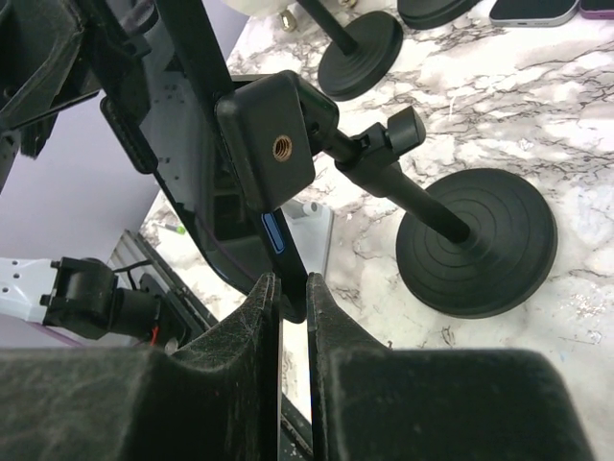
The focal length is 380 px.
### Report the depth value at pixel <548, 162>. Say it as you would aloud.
Two hundred sixty-one millimetres.

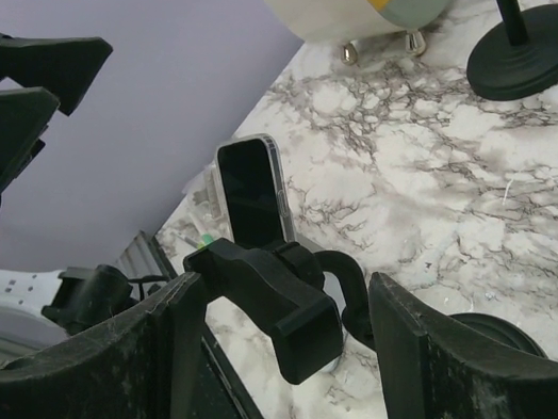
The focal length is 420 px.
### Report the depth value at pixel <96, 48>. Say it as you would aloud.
Three hundred twenty-two millimetres.

